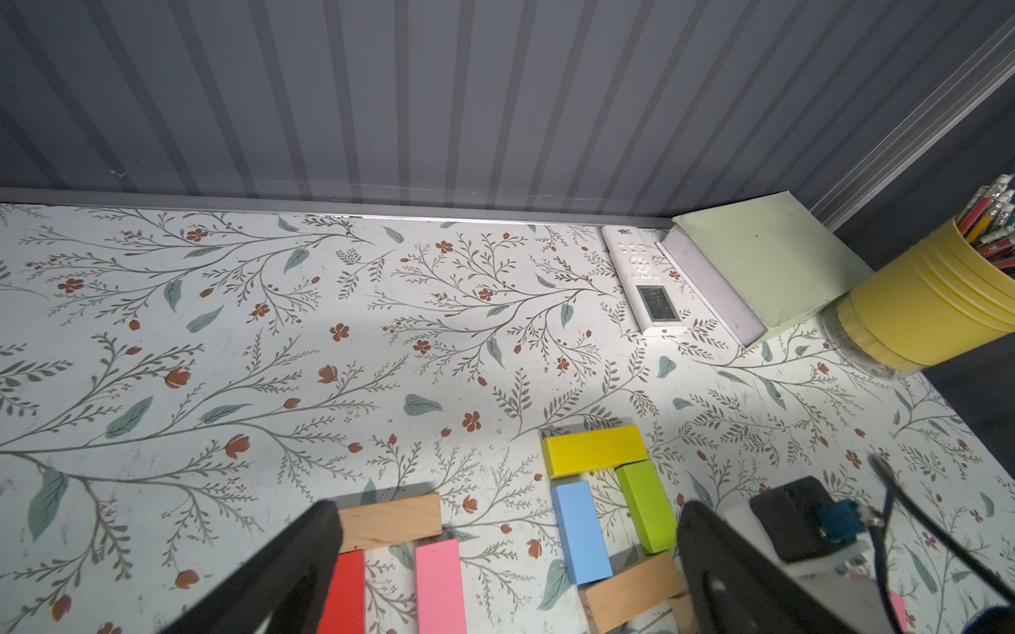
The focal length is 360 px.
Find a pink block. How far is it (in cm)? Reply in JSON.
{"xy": [439, 566], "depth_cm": 23.3}
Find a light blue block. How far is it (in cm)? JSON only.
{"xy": [587, 558], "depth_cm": 25.4}
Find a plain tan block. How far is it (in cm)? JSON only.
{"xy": [386, 524], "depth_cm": 23.9}
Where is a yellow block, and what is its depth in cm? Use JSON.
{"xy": [608, 447], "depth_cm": 30.5}
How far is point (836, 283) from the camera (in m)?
0.47
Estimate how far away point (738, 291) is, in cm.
41.4
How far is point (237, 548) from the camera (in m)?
0.23
